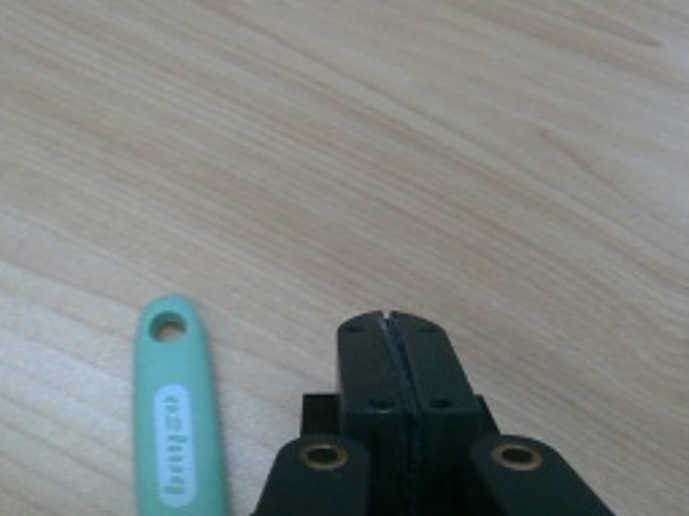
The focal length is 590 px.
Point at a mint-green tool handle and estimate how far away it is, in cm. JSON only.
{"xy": [176, 420], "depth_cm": 12.1}
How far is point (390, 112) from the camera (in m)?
0.17
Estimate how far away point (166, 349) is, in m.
0.13
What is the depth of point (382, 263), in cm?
14.8
